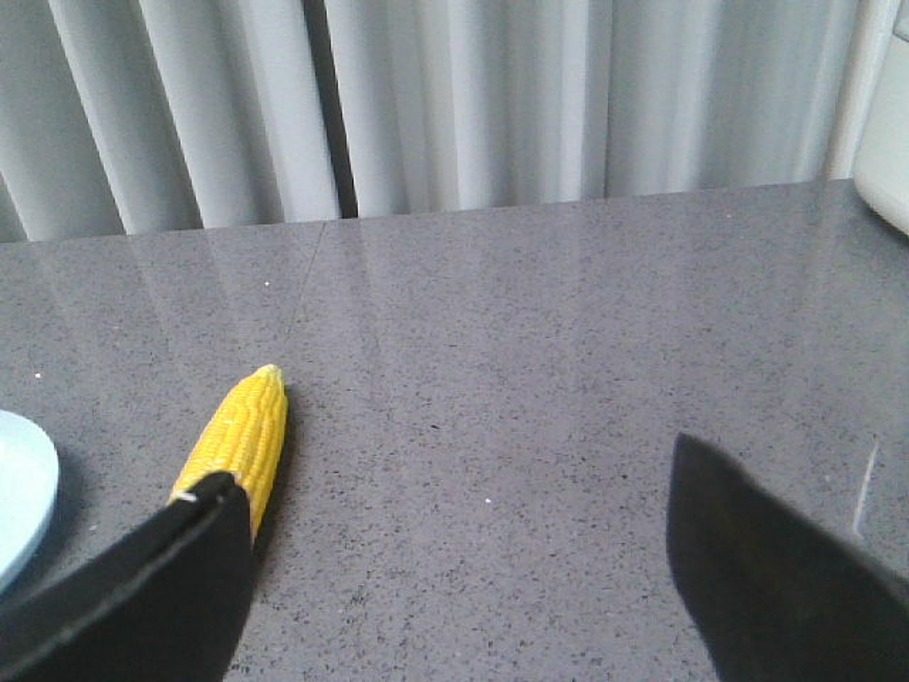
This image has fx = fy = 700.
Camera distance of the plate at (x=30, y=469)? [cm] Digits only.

44.1

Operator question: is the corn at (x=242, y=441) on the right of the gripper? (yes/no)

No.

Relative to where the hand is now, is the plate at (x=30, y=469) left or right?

left

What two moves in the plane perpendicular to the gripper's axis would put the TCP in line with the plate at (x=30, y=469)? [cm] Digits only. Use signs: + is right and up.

(-26.7, -16.9)

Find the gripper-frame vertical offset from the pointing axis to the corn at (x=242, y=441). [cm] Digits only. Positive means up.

-13.2

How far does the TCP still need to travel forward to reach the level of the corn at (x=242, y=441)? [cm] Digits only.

25.4

